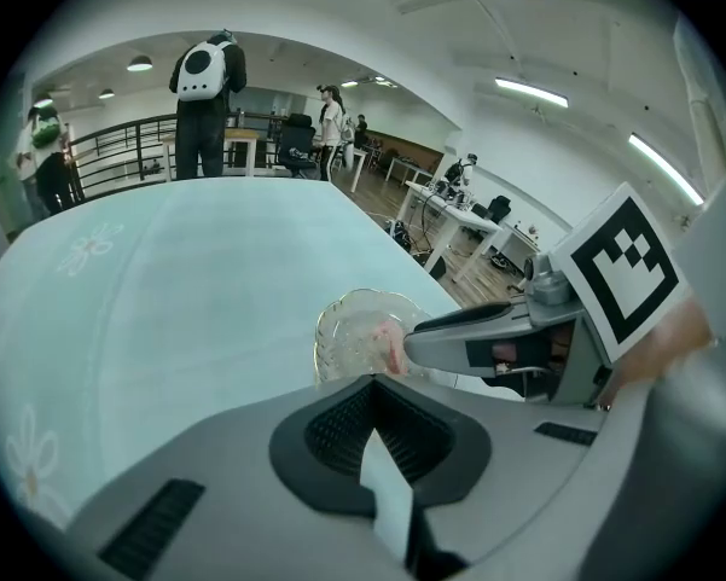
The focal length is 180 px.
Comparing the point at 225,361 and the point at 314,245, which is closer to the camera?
the point at 225,361

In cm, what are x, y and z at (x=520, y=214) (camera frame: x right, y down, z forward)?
(317.0, -153.9, 282.9)

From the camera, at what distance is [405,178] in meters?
4.295

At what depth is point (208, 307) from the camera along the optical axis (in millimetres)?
170

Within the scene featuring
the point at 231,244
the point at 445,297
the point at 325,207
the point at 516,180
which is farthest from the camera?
the point at 516,180

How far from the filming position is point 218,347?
0.488 feet

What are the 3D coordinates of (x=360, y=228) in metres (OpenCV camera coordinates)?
(-0.006, -0.141, 0.404)

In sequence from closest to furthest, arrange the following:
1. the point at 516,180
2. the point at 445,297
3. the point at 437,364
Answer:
the point at 437,364 → the point at 445,297 → the point at 516,180

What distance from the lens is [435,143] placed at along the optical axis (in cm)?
355.5

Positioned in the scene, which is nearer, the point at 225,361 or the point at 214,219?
the point at 225,361

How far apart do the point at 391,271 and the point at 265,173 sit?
303.5cm

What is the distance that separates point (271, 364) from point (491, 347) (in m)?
0.182

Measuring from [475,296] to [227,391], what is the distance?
221.1 cm

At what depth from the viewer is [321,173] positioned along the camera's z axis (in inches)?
87.72

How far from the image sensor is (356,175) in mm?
2695

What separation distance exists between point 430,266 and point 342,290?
48.36 inches

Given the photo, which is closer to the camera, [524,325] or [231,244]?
[524,325]

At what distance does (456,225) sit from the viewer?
108.0 centimetres

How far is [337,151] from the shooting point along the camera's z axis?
2.049m

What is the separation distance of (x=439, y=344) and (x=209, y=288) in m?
0.254

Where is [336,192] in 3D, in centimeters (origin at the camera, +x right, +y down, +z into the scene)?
(-8.6, -31.3, 53.8)

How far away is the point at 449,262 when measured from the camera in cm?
223.5

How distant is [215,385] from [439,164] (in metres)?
5.129
